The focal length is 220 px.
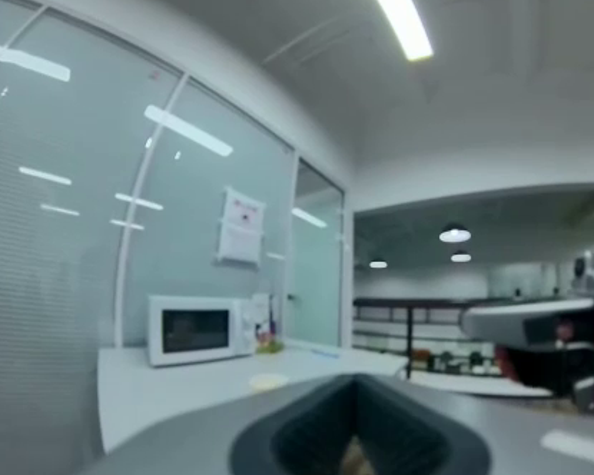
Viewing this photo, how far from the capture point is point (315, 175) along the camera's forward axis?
2295 millimetres

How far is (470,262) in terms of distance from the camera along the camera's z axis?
15.590 ft

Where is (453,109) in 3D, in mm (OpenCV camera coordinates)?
(1828, -1704, 2095)

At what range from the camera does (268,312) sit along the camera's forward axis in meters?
1.276

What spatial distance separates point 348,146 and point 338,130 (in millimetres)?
258

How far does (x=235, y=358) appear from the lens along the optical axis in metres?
0.861

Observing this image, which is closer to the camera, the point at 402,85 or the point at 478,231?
the point at 402,85

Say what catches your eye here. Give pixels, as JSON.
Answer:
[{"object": "saucer", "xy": [268, 385]}]

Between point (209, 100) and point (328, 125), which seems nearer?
point (209, 100)

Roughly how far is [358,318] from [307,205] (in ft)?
12.263

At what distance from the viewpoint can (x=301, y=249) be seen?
6.571 ft

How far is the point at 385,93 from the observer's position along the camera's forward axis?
2502 millimetres

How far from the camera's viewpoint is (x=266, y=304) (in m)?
1.292

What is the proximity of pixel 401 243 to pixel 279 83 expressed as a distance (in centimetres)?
565.1

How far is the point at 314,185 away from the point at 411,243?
16.302ft

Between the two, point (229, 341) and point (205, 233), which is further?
point (205, 233)

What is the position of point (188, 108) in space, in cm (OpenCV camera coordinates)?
(-71.8, -82.6, 129.7)

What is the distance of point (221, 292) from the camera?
132.8 centimetres
